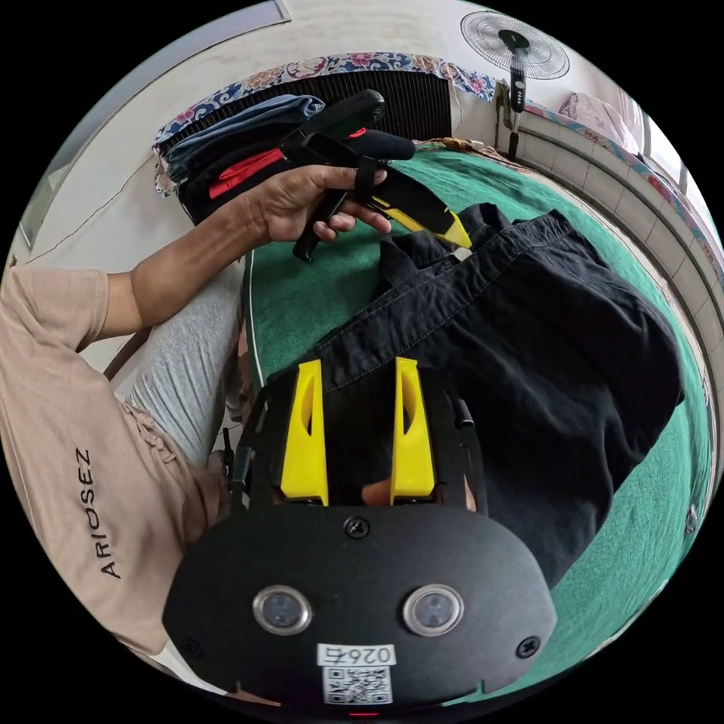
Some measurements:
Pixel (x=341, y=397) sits 0.134 m from the camera.
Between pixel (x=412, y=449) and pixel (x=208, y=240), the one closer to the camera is pixel (x=412, y=449).
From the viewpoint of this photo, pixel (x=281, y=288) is 0.200 m away.
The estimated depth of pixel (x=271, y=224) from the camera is 0.159 m.
